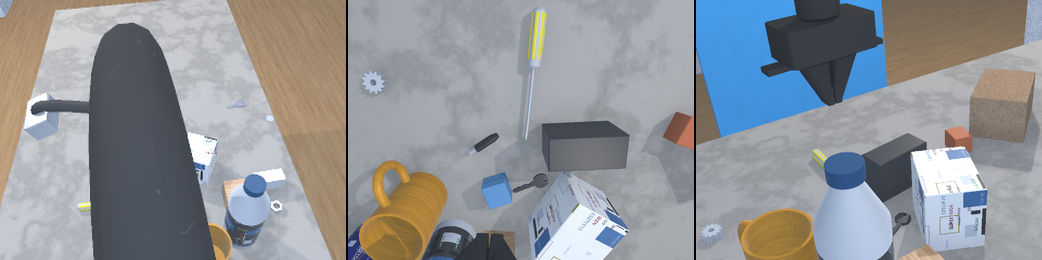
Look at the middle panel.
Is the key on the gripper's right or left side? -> right
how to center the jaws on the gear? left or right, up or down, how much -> 14.5cm left, 8.3cm up
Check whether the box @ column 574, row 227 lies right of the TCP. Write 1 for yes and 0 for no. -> 1
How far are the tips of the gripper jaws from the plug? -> 15.2cm
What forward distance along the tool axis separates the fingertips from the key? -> 15.8cm
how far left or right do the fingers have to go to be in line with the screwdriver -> 3.7cm right
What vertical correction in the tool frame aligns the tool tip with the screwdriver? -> 11.6cm up
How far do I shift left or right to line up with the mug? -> 9.5cm left
